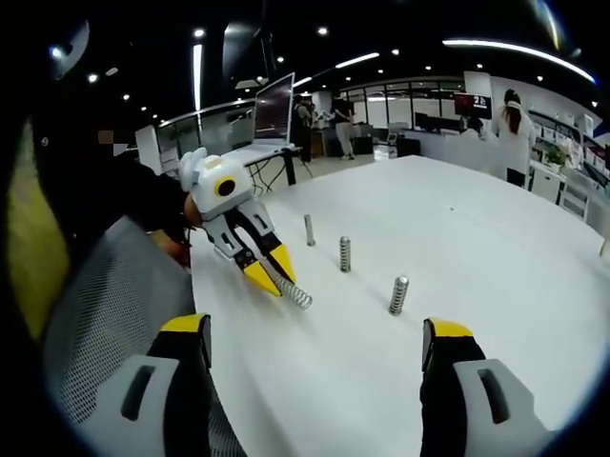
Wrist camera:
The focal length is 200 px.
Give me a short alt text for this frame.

A yellow-tipped gripper handles a spring beside others standing on a white tabletop.

I'd like the distance from the camera to point (456,245). (in inches) Roughly is fine.

Close to 12in.

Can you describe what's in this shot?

A wide-angle wrist view of a white table with several metal springs on it, another yellow-tipped gripper holding a spring on the left, and people in an office behind.

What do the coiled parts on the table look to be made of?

Shiny metal

